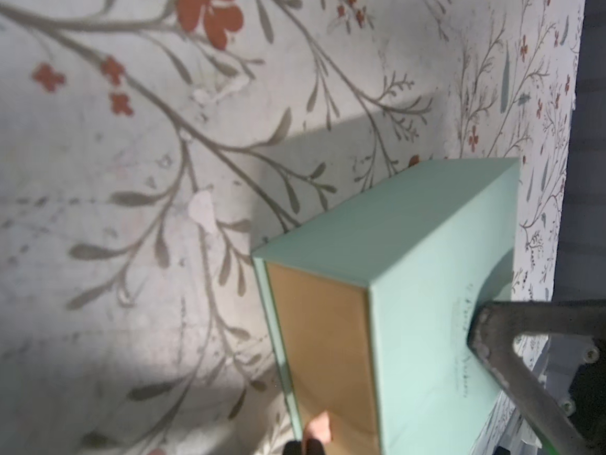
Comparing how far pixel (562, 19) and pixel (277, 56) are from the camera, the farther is pixel (562, 19).
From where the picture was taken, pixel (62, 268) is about six centimetres away.
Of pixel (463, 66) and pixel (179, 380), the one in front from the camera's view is pixel (179, 380).
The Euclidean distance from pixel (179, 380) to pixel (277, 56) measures seven centimetres.
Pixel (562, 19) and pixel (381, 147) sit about twenty-six centimetres from each other.
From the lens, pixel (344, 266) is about seven centimetres away.
